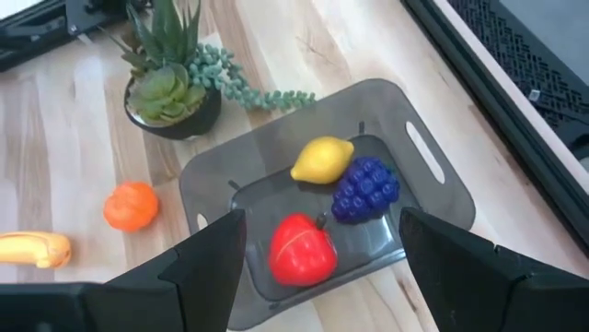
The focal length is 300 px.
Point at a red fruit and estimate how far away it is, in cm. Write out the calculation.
Location: (304, 257)
Edges: (302, 214), (302, 285)
Apparent span = 285 − 214 = 71 px
Physical span ≈ 5.6 cm
Depth = focal length × physical span / apparent span = 300 × 5.6 / 71 = 23.7 cm
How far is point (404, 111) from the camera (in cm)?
24.3
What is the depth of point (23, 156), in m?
0.392
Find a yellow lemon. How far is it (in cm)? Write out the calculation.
Location: (322, 162)
Edges: (311, 181), (335, 138)
Apparent span = √((335 − 311)² + (181 − 138)²) = 49 px
Physical span ≈ 4.6 cm
Depth = focal length × physical span / apparent span = 300 × 4.6 / 49 = 28.2 cm
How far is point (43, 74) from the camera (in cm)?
43.8
